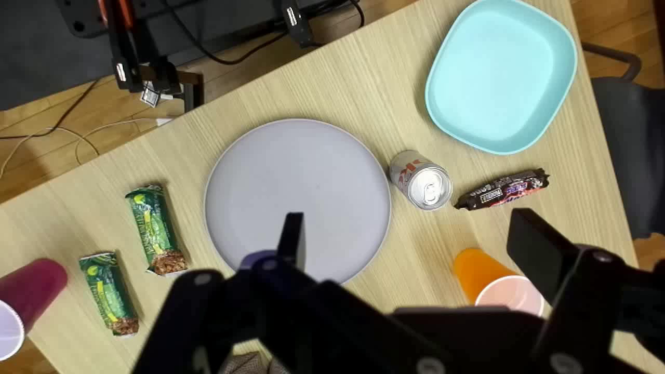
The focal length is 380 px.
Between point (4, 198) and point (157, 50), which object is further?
point (4, 198)

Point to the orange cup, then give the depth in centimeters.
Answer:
(487, 278), 49.7 centimeters

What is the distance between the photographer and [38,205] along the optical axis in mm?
522

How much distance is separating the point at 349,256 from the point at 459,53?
32.8 centimetres

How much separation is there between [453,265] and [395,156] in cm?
20.6

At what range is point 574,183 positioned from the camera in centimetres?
57.9

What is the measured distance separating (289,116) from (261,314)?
43.4 cm

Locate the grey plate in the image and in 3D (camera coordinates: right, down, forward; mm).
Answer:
(296, 187), at (-57, 7, 542)

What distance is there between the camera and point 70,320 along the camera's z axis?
0.572 m

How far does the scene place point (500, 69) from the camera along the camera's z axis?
52.3 centimetres

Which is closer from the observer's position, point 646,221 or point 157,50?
point 157,50

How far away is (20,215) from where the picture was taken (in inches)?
20.62

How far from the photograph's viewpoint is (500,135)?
54.7 centimetres

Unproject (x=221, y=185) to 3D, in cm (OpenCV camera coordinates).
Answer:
(-16.0, 0.3, 52.7)

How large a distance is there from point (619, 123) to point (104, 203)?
1014mm

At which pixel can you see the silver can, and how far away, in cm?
[422, 178], 44.8 cm

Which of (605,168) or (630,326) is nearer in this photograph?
(630,326)

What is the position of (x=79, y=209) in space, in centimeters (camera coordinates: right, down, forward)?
(-35.8, 3.7, 52.9)

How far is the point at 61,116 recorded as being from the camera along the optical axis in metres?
1.193

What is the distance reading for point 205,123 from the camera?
0.513m
